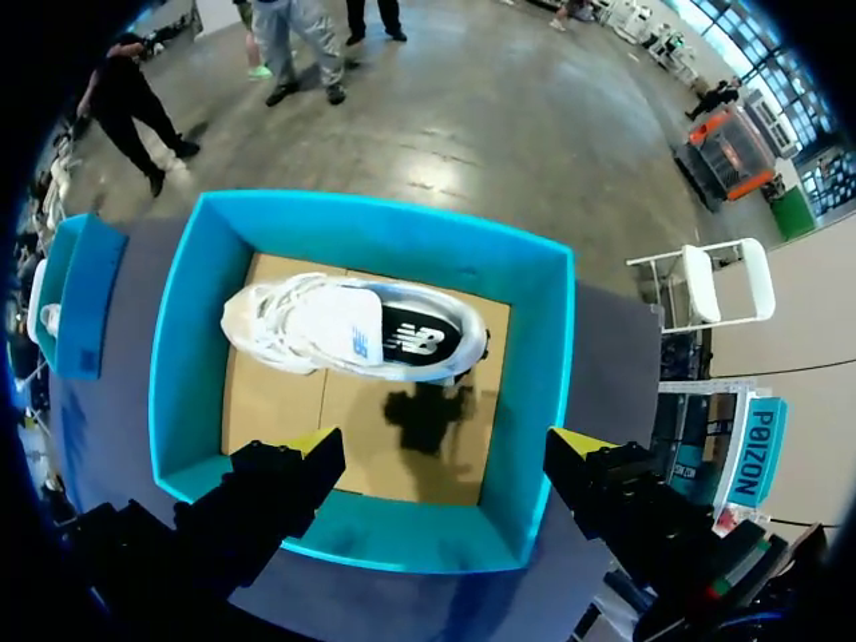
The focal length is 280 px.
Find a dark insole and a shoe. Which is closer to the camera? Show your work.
Dark insole: at (417, 340), depth ≈ 28.9 cm
Shoe: at (304, 324), depth ≈ 22.0 cm
Depths: 22.0 < 28.9
Closer to the camera: shoe
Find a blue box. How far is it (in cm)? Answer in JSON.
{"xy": [479, 257], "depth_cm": 26.3}
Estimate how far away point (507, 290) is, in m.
0.321
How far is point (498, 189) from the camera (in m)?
1.319
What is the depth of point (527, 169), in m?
1.382
